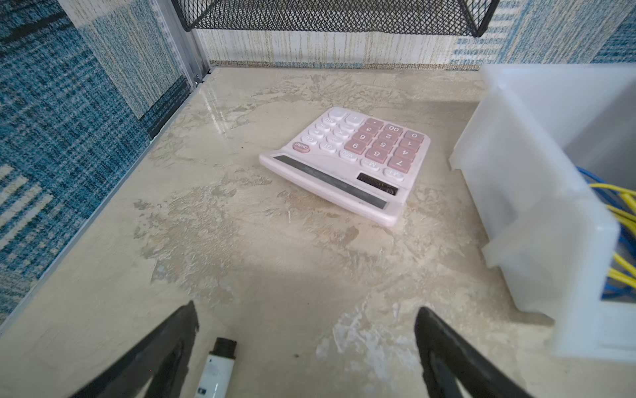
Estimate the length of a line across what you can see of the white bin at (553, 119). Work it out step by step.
Real size ~ 16.7 cm
Edge pixels: (542, 65), (542, 312)
Size in the image = 312 - 65 = 247 px
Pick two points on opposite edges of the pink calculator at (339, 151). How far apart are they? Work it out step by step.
Real size ~ 11.9 cm
Edge pixels: (298, 134), (413, 183)
Size in the image = sqrt((413 - 298)**2 + (183 - 134)**2) = 125 px
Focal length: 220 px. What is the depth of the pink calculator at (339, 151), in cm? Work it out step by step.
Distance = focal length * real size / size in the image = 220 * 11.9 / 125 = 20.9 cm
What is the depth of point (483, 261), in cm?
16.8
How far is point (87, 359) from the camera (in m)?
0.146
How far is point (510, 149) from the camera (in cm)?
14.7
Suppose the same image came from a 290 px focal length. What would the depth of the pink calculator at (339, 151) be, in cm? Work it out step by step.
Distance = focal length * real size / size in the image = 290 * 11.9 / 125 = 27.6 cm
